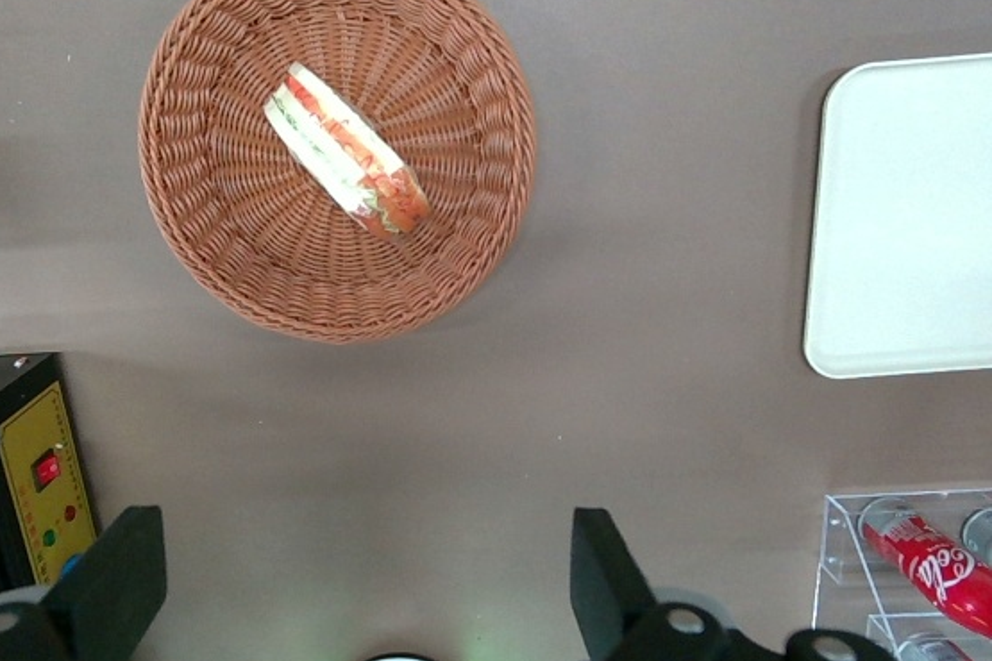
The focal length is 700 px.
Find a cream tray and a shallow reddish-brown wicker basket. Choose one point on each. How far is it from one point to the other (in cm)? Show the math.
Cream tray: pixel (903, 215), depth ≈ 57.1 cm
Shallow reddish-brown wicker basket: pixel (204, 233), depth ≈ 55.3 cm
Gap in the image plane ≈ 57.3 cm
Depth gap = 57.1 - 55.3 = 1.8 cm
Total distance = sqrt(gap in the image plane^2 + depth gap^2) = sqrt(57.3^2 + 1.8^2) = 57.3 cm
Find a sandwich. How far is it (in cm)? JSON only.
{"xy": [345, 154], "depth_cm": 46.8}
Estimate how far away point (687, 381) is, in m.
0.620
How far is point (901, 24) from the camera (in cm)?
53.0
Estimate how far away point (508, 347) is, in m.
0.613
